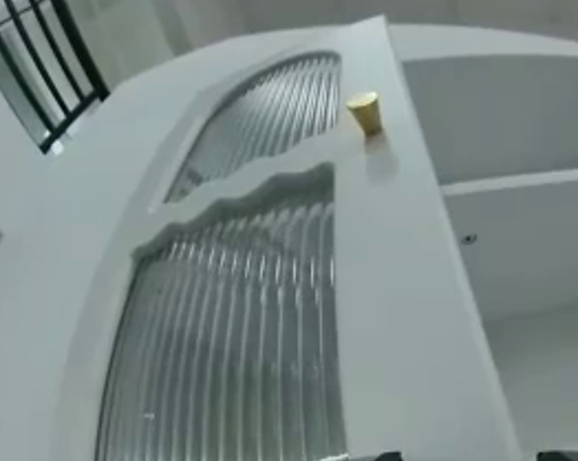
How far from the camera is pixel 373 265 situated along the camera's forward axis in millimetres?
130

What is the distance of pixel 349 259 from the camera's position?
0.453 ft

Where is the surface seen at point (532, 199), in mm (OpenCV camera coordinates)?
(196, -35, 230)

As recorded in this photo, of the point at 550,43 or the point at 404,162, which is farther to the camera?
the point at 550,43

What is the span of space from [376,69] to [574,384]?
0.409m

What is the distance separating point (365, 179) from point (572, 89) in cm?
52.9

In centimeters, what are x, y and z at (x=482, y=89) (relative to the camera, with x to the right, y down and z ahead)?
(27.6, -23.9, 45.8)

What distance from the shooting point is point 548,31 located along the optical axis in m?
3.014

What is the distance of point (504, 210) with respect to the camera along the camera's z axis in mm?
242

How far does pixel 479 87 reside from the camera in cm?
45.7

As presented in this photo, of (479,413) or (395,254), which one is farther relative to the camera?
(395,254)

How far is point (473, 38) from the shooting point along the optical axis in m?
1.185

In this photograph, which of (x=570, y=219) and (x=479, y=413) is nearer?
(x=479, y=413)

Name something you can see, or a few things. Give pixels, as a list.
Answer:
- ribbed glass panel (226,327)

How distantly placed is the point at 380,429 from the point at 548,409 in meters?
0.342

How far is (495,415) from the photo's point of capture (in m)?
0.077

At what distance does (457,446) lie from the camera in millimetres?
79

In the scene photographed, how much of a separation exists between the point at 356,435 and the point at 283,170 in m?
0.138
